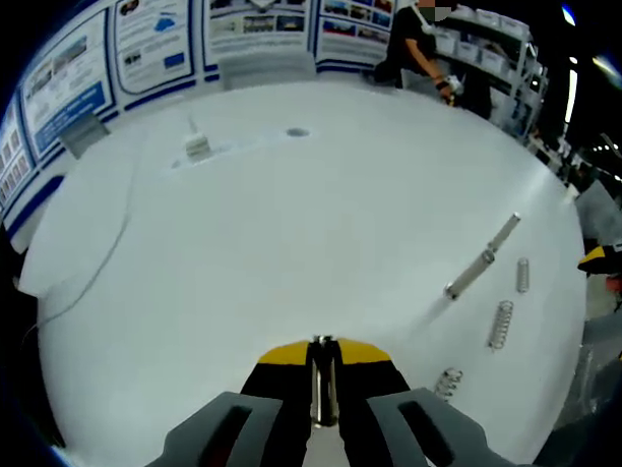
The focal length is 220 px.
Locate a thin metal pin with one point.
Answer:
(321, 384)

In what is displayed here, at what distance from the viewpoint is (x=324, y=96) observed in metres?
0.589

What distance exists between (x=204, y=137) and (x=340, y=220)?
0.757ft

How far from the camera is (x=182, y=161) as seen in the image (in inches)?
11.43

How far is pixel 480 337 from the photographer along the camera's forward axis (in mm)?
131

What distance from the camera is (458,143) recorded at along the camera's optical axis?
0.435 meters

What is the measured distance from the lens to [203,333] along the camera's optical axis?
13.4 cm

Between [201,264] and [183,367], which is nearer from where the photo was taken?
[183,367]

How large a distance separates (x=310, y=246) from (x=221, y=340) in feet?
0.358

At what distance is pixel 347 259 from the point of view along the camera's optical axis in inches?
7.26

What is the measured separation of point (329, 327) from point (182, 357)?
11.4cm

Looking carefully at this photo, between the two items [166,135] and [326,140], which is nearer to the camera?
[326,140]

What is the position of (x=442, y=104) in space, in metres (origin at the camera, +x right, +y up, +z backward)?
(0.750, 0.757, -0.912)

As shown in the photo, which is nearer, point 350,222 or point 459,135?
point 350,222

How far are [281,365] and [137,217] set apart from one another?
0.255 meters

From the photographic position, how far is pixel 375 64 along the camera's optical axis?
1.853 m

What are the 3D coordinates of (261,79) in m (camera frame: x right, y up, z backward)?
(-0.210, 0.645, -0.723)

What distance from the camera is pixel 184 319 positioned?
0.138 meters
